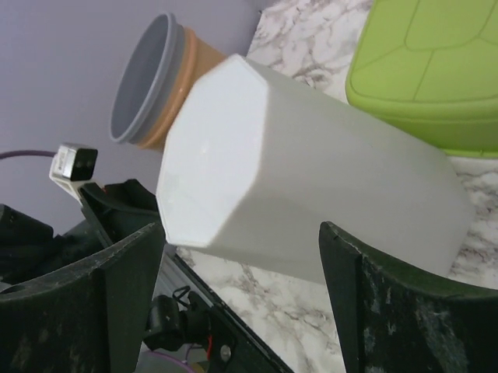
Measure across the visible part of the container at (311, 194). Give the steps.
Physical size: about 33.2 cm
Edge pixels: (169, 133), (453, 260)
Size in pixels = sqrt((453 - 169)^2 + (260 - 133)^2) = 311 px
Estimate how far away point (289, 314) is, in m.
0.496
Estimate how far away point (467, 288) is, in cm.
6.7
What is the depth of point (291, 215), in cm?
21.2
